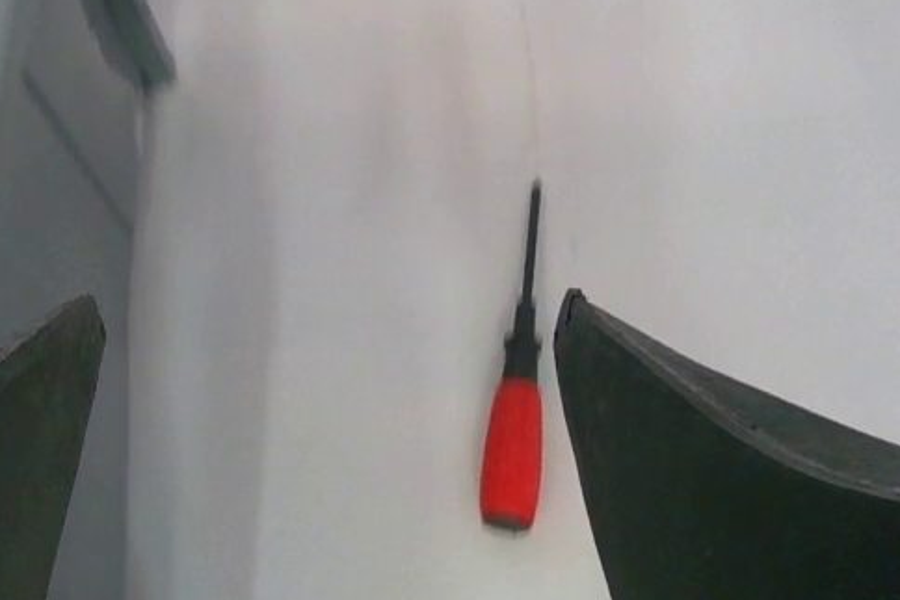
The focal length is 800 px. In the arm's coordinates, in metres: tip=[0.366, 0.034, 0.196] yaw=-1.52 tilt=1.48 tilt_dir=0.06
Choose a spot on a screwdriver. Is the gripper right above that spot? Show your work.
Screwdriver: at (512, 448)
Where the gripper would land: (410, 547)
Error right in the picture ≈ 0.042 m
Error up in the picture ≈ 0.030 m
Picture right, in the arm's axes = (cos(yaw), sin(yaw)) = (cos(-1.52), sin(-1.52)) = (0.051, -0.999)
Picture up, in the arm's axes = (-sin(yaw), cos(yaw)) = (0.999, 0.051)
Move = error right × picture right + error up × picture up = 0.042 × (0.051, -0.999) + 0.030 × (0.999, 0.051) = (0.032, -0.040) m
Goal = tip + move = (0.366, 0.034) + (0.032, -0.040) = (0.398, -0.006) m
Length of the move = √(0.032² + (-0.040)²) = 0.051 m
Lined up (within 0.02 m)? 0.051 ≥ 0.02, so no
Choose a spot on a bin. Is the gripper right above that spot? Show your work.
Bin: at (4, 117)
Where the gripper would land: (410, 547)
Error right in the picture ≈ -0.108 m
Error up in the picture ≈ 0.099 m
Picture right, in the arm's axes = (cos(yaw), sin(yaw)) = (cos(-1.52), sin(-1.52)) = (0.051, -0.999)
Picture up, in the arm's axes = (-sin(yaw), cos(yaw)) = (0.999, 0.051)
Move = error right × picture right + error up × picture up = -0.108 × (0.051, -0.999) + 0.099 × (0.999, 0.051) = (0.093, 0.113) m
Goal = tip + move = (0.366, 0.034) + (0.093, 0.113) = (0.459, 0.147) m
Length of the move = √(0.093² + 0.113²) = 0.146 m
Lined up (within 0.02 m)? 0.146 ≥ 0.02, so no
